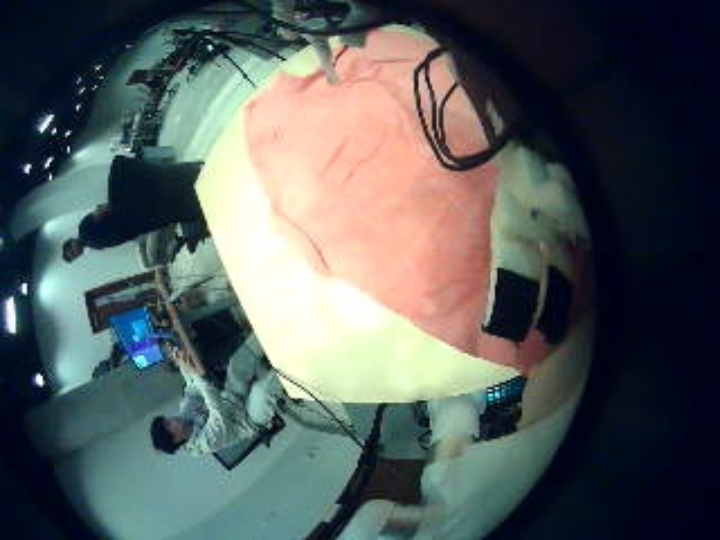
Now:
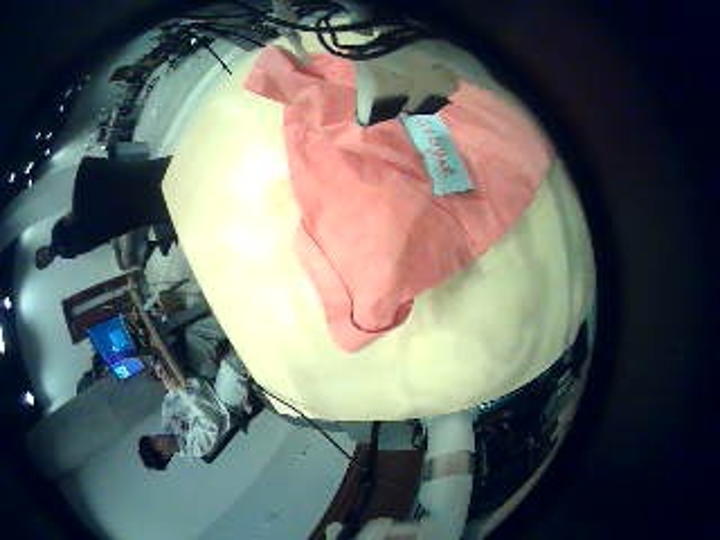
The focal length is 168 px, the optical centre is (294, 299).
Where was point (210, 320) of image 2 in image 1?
[233, 314]
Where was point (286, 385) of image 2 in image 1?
[300, 369]
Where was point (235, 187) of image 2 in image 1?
[263, 189]
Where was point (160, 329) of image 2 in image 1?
[183, 321]
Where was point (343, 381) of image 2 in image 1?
[351, 359]
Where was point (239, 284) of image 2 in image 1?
[264, 271]
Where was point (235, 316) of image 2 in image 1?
[258, 300]
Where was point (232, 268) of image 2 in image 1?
[259, 257]
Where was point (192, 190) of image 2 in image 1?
[225, 191]
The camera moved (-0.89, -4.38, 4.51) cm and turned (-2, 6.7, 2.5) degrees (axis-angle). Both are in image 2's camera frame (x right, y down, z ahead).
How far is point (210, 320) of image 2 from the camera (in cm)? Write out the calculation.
Match in image 1: (233, 314)
Lens distortion: small
Corrected for the turn = (233, 314) rotated by (2, -6.7, -2.5) degrees = (211, 312)
Parallax in y = 312 - 320 = -8 px, too small to triangulate
Depth by eye ≈ 147.9 cm
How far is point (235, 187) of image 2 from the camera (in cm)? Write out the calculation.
Match in image 1: (263, 189)
Lens distortion: too large to triangulate
Depth by eye ≈ 24.0 cm
